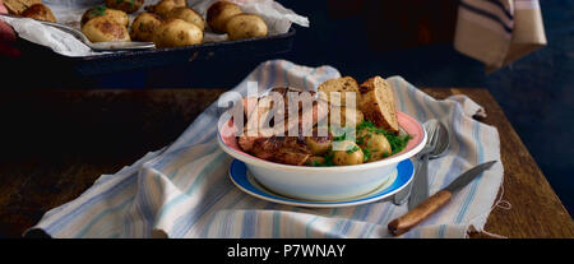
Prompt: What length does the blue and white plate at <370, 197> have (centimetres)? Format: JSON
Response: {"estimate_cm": 20.1}

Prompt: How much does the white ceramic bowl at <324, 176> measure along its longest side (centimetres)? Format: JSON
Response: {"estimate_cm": 21.9}

